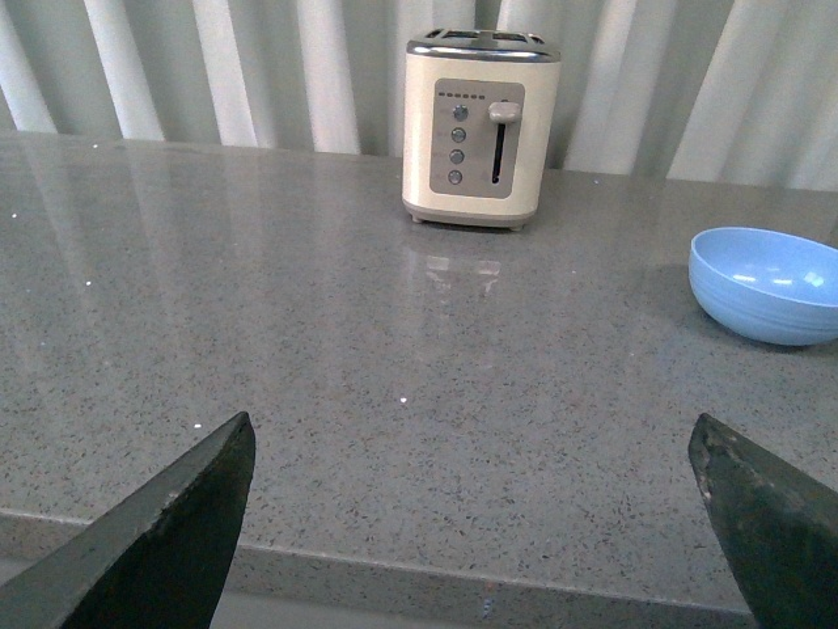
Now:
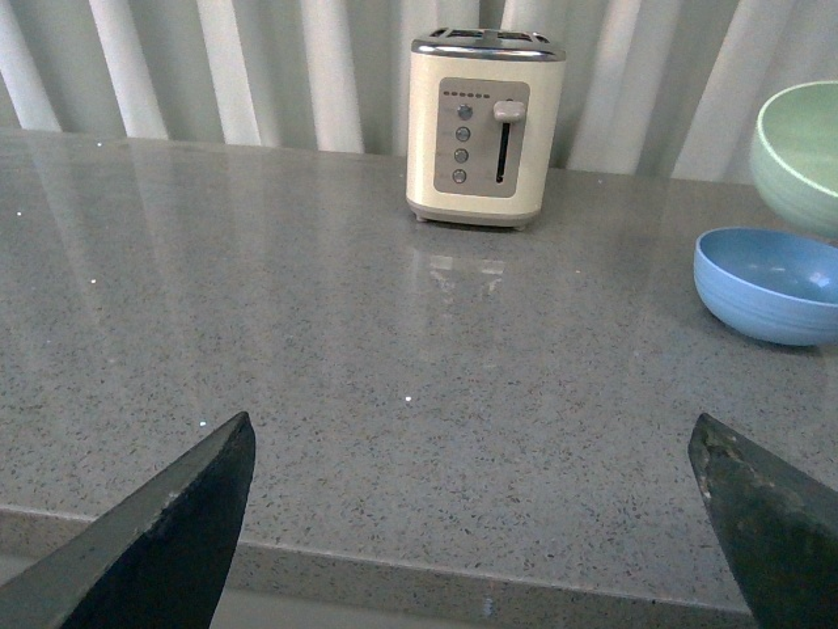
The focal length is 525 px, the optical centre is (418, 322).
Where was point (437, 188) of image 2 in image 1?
[433, 188]
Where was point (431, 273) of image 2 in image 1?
[427, 274]
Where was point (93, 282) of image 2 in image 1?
[88, 284]
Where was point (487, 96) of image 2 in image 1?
[482, 97]
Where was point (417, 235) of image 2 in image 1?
[413, 236]
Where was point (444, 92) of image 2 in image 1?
[439, 93]
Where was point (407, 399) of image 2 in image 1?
[403, 400]
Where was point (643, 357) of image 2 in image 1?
[638, 357]
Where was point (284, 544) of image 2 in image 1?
[279, 546]
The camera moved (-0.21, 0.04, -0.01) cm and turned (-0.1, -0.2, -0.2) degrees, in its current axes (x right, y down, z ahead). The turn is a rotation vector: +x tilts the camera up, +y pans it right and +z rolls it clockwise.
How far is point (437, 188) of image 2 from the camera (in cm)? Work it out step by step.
Match in image 1: (433, 188)
Lens distortion: small
Corrected for the turn = (433, 188) rotated by (0.1, 0.2, 0.2) degrees = (435, 187)
Disparity in x = 435 − 437 = -2 px, too small to triangulate
Depth ≈ 53.8 cm
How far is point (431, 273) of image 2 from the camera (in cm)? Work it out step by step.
Match in image 1: (427, 274)
Lens distortion: small
Corrected for the turn = (427, 274) rotated by (0.1, 0.2, 0.2) degrees = (429, 273)
Disparity in x = 429 − 431 = -2 px, too small to triangulate
Depth ≈ 48.2 cm
